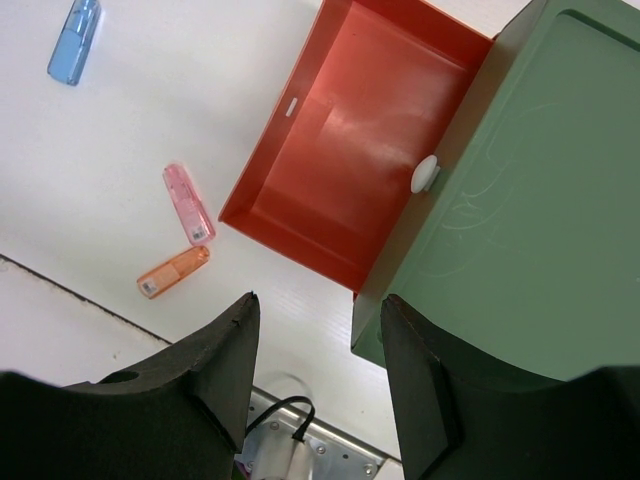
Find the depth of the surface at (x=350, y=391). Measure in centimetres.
In camera coordinates, the surface at (x=350, y=391) has a depth of 43.8 cm.
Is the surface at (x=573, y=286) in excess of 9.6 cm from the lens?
yes
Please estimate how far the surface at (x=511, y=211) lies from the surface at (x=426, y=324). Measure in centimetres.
The surface at (x=511, y=211) and the surface at (x=426, y=324) are 9.3 cm apart.
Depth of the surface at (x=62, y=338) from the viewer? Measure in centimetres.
From the viewpoint of this photo, the surface at (x=62, y=338) is 44.1 cm away.
